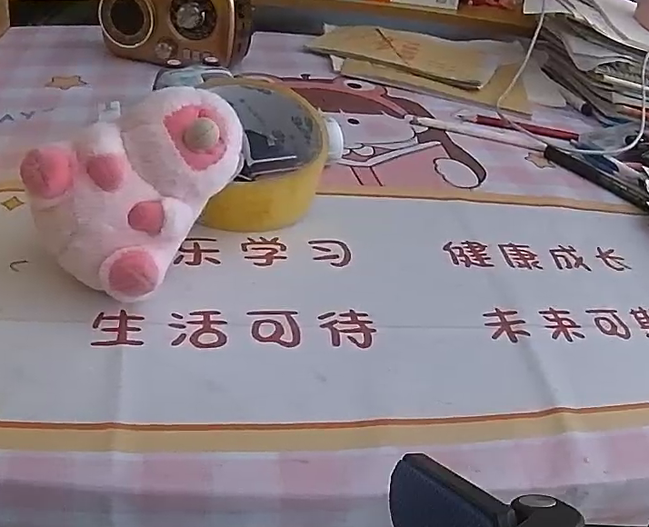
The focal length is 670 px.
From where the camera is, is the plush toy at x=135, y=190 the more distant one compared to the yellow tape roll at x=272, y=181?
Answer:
Nope.
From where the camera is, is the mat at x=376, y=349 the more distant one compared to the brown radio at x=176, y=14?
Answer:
Nope.
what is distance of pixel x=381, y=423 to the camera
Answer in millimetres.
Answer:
Around 282 millimetres.
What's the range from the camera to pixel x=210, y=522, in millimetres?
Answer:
Around 245 millimetres.
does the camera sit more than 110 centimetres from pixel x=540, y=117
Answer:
Nope.
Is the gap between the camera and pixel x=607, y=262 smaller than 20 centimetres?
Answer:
Nope.
